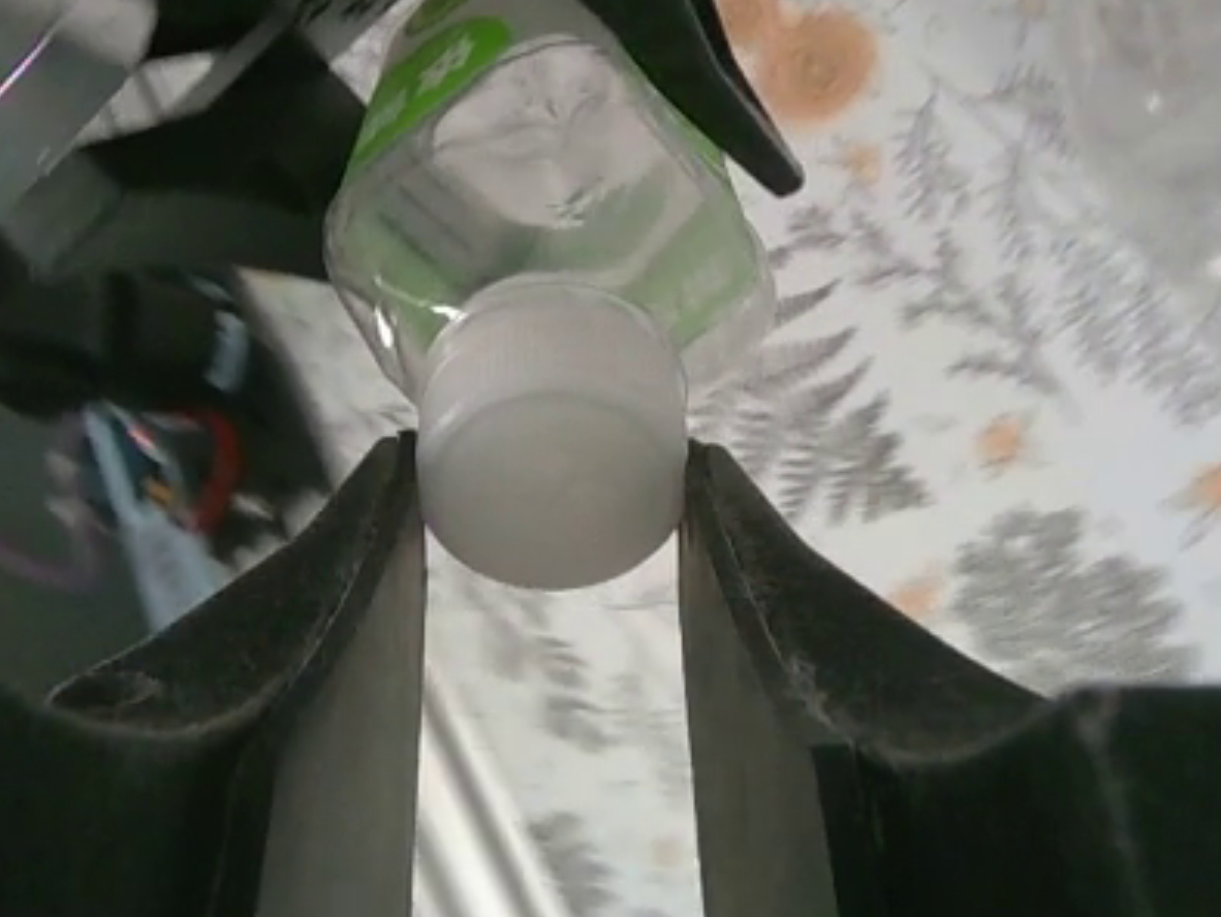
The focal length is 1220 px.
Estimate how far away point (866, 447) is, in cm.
40.5
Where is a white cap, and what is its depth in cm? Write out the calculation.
Location: (550, 447)
Edge pixels: (419, 435), (686, 435)
Apparent size = 686 - 419 = 267 px
True size ≈ 3.0 cm
Depth = focal length × true size / apparent size = 1220 × 3.0 / 267 = 13.7 cm
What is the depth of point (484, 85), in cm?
17.4
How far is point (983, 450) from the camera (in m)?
0.384
